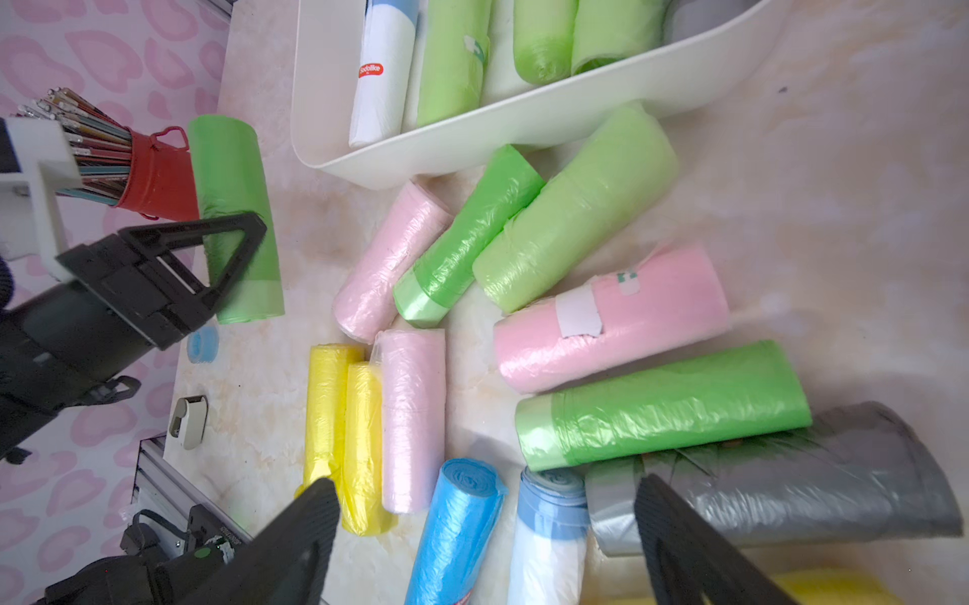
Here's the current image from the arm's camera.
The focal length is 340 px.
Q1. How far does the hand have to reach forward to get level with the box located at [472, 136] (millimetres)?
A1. 195 mm

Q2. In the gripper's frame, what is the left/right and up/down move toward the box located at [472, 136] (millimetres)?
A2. left by 7 mm and up by 79 mm

